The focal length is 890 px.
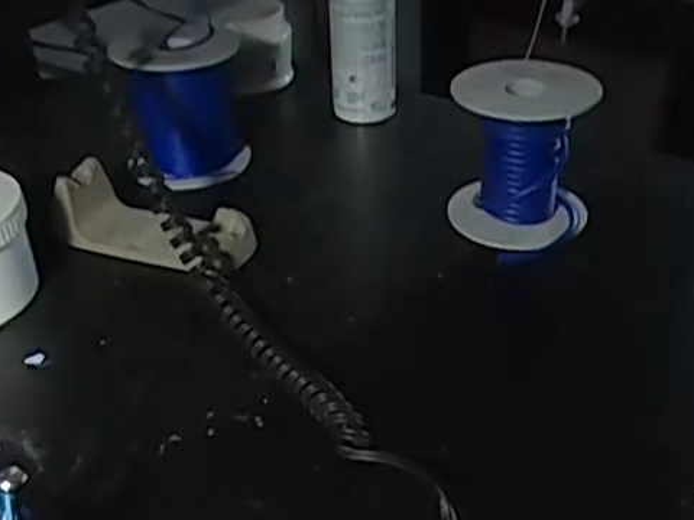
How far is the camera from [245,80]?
28.14 inches

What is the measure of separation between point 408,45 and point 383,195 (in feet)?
2.13

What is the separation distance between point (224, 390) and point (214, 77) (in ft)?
0.81

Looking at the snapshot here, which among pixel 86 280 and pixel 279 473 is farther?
pixel 86 280

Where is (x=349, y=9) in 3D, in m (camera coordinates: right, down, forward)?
(0.002, -0.186, 0.656)

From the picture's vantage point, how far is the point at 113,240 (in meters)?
0.55

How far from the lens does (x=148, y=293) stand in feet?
1.66

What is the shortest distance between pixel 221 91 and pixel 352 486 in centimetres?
32.2

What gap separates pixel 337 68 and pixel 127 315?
11.48 inches

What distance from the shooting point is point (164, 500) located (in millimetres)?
377

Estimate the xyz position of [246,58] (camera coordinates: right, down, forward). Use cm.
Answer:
(-8.0, -16.1, 71.1)

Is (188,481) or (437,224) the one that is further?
(437,224)

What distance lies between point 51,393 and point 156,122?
23.0 centimetres

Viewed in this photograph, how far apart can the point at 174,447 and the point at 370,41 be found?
14.71 inches

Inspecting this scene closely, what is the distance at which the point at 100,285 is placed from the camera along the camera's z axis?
0.52 meters

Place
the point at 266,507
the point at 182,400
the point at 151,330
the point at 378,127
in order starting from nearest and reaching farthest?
the point at 266,507 < the point at 182,400 < the point at 151,330 < the point at 378,127

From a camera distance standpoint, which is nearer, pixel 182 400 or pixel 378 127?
pixel 182 400

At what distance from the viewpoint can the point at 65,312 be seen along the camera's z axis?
49.5 centimetres

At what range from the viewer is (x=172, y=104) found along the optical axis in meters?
0.59

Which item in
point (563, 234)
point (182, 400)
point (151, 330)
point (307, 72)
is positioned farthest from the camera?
point (307, 72)

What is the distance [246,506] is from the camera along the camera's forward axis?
372 mm

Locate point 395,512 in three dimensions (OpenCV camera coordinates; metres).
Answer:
(0.020, 0.102, 0.358)

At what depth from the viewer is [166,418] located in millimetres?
417
